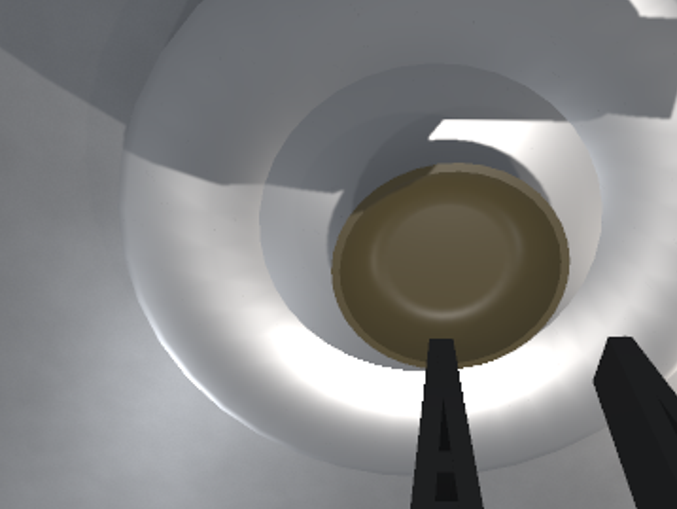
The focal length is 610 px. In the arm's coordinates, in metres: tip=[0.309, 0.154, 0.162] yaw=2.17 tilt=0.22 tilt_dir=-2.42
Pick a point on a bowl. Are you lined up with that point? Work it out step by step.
Bowl: at (451, 263)
Spot straight below the gripper: (456, 165)
Error right in the picture ≈ 0.002 m
Error up in the picture ≈ -0.043 m
Picture right, in the arm's axes = (cos(yaw), sin(yaw)) = (cos(2.17), sin(2.17)) = (-0.564, 0.826)
Picture up, in the arm's axes = (-sin(yaw), cos(yaw)) = (-0.826, -0.564)
Move = error right × picture right + error up × picture up = 0.002 × (-0.564, 0.826) + (-0.043) × (-0.826, -0.564) = (0.034, 0.026) m
New position = tip + move = (0.309, 0.154) + (0.034, 0.026) = (0.343, 0.180) m
Distance to move = √(0.034² + 0.026²) = 0.043 m
Lined up (within 0.02 m)? 0.043 ≥ 0.02, so no
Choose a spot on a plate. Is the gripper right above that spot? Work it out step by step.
Plate: at (399, 89)
Spot straight below the gripper: (456, 165)
Error right in the picture ≈ -0.018 m
Error up in the picture ≈ 0.021 m
Picture right, in the arm's axes = (cos(yaw), sin(yaw)) = (cos(2.17), sin(2.17)) = (-0.564, 0.826)
Picture up, in the arm's axes = (-sin(yaw), cos(yaw)) = (-0.826, -0.564)
Move = error right × picture right + error up × picture up = -0.018 × (-0.564, 0.826) + 0.021 × (-0.826, -0.564) = (-0.007, -0.027) m
New position = tip + move = (0.309, 0.154) + (-0.007, -0.027) = (0.302, 0.127) m
Distance to move = √((-0.007)² + (-0.027)²) = 0.028 m
Lined up (within 0.02 m)? 0.028 ≥ 0.02, so no
